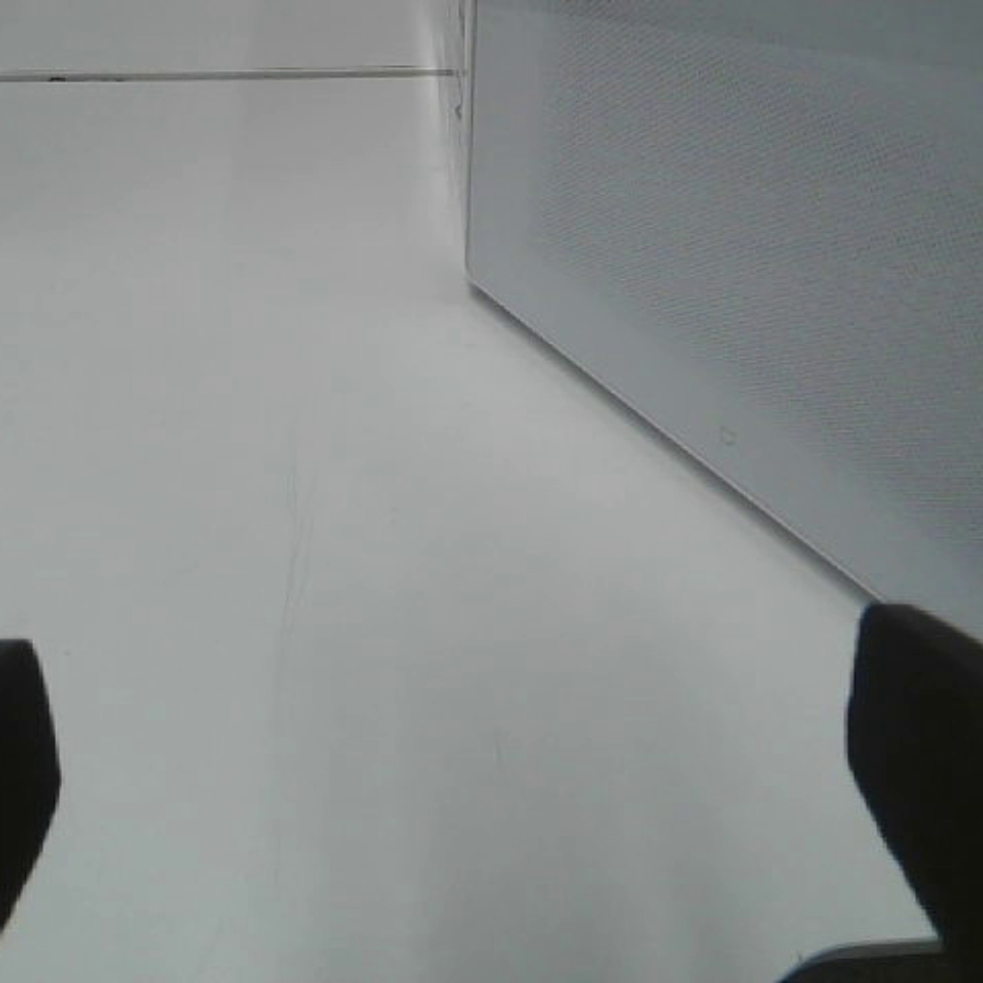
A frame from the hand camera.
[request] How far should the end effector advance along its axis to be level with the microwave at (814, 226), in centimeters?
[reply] 24.8 centimeters
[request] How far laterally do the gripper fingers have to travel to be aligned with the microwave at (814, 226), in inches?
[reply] right: 4.9 inches
